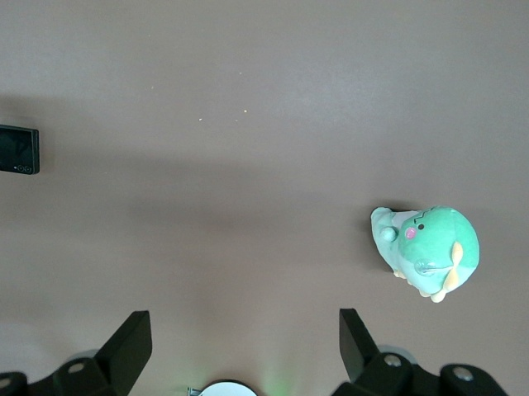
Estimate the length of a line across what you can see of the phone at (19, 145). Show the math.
Actual size: about 8.3 cm
Endpoints: (19, 127), (19, 172)
Size in the image = 172 - 127 = 45 px
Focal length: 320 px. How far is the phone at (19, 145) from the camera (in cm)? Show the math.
Depth = focal length * actual size / size in the image = 320 * 8.3 / 45 = 59.0 cm
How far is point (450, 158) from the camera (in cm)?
55.9
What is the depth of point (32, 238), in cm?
62.9
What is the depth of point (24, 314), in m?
0.671
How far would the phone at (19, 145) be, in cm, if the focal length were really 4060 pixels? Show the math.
Depth = focal length * actual size / size in the image = 4060 * 8.3 / 45 = 748.8 cm
